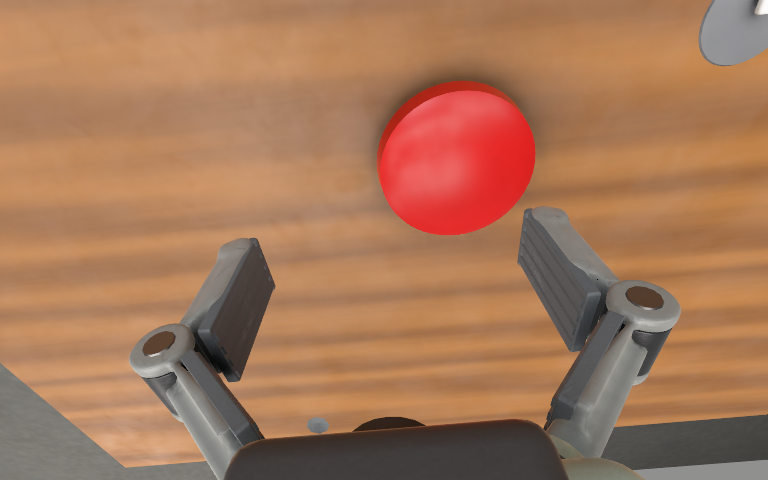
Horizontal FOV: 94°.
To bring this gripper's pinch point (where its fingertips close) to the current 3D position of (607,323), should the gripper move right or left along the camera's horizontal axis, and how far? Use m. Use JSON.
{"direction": "right", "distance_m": 0.049}

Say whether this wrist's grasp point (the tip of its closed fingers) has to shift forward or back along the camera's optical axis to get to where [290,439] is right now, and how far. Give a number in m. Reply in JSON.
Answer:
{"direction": "back", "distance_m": 0.101}

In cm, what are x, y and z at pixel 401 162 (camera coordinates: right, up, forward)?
(1.0, 4.4, 20.2)

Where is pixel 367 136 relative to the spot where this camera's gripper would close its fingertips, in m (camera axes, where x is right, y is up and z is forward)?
(-0.013, 0.068, 0.087)

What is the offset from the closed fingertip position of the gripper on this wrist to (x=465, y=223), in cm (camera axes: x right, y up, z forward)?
(4.9, 1.4, 9.0)

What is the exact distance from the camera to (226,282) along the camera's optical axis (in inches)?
4.36

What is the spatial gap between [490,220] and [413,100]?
0.293 ft

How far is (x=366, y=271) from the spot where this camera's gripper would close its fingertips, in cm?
15.3

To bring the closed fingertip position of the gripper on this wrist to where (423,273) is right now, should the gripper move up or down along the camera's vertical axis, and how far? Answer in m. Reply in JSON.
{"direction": "down", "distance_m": 0.024}

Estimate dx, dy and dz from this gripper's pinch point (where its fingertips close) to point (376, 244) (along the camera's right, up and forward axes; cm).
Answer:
(-0.9, 0.0, 13.5)

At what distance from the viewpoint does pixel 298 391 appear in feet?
1.245

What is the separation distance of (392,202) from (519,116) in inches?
3.38

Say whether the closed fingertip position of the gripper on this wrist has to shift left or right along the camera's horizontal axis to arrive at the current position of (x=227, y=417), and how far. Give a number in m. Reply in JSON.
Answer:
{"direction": "left", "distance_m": 0.036}

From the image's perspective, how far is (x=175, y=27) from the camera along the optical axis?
0.187m

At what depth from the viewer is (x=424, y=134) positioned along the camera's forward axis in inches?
7.59

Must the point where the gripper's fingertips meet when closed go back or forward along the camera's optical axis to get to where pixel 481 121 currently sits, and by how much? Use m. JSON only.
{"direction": "forward", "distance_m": 0.053}

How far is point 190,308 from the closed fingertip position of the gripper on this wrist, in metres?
0.070

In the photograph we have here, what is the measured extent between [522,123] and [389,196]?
0.279 ft

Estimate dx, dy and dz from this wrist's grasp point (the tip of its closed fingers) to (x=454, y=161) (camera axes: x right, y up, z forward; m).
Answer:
(0.037, 0.048, 0.066)

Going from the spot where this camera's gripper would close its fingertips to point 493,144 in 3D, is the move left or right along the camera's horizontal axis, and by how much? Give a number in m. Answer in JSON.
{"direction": "right", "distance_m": 0.057}
